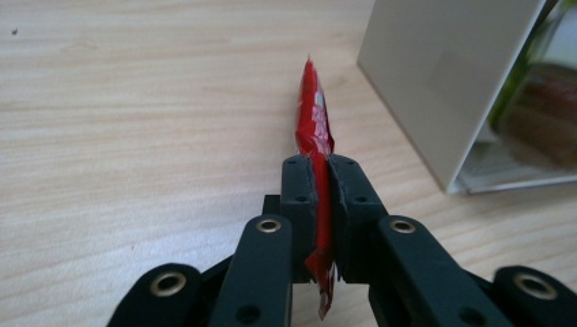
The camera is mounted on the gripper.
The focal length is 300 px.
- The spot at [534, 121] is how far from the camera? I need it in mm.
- Roughly 124 millimeters.
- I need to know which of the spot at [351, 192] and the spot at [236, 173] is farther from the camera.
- Looks like the spot at [236, 173].
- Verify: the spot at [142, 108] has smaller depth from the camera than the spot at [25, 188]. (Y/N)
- N
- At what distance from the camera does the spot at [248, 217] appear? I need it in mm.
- It's roughly 138 millimeters from the lens.
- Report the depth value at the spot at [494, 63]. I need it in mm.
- Depth: 121 millimeters.
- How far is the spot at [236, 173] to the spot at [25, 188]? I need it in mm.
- I'd say 95 millimeters.
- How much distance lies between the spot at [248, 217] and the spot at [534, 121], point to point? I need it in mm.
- ~131 millimeters
